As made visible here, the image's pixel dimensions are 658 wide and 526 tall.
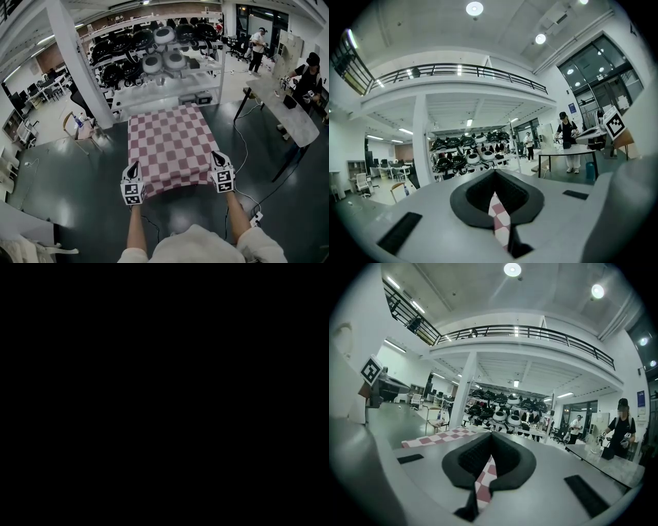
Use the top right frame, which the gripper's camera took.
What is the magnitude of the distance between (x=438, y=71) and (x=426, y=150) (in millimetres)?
2121

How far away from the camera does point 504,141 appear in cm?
182.0

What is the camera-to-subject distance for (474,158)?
1524 mm

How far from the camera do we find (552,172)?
1654mm

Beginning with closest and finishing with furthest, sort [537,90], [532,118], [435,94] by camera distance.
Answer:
[435,94], [537,90], [532,118]

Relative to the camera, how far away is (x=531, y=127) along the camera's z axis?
17.845 ft

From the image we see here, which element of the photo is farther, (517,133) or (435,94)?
(517,133)

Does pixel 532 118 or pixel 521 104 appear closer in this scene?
pixel 521 104

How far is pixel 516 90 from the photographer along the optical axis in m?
2.292

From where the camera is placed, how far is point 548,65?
3194mm

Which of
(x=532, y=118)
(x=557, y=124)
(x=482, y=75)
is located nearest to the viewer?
(x=482, y=75)

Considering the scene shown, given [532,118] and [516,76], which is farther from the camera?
[532,118]

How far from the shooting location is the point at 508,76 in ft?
8.766

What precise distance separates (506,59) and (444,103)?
11.552ft

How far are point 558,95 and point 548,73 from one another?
1.597 m

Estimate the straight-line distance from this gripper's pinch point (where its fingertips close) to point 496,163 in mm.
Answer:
1580

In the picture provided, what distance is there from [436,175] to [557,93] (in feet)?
18.898

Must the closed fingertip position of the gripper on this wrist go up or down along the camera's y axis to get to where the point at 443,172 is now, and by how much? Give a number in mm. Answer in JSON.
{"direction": "down", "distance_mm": 702}

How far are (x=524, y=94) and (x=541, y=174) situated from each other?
253.8cm

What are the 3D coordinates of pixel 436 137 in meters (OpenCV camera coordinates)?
(-1.536, 0.175, 1.779)

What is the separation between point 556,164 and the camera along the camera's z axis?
6.609 feet

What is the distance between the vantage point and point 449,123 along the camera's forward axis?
3.764m

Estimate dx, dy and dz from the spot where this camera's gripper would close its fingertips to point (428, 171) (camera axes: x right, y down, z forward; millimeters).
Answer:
(-1193, 678, 950)

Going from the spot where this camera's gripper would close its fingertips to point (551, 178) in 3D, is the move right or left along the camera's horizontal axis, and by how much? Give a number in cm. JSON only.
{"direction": "right", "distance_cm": 132.4}

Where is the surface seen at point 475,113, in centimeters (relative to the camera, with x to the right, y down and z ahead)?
(-79.0, -73.2, 313.6)

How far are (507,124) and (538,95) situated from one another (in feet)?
6.915

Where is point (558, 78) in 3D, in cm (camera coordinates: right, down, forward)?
(349.3, -288.9, 306.3)
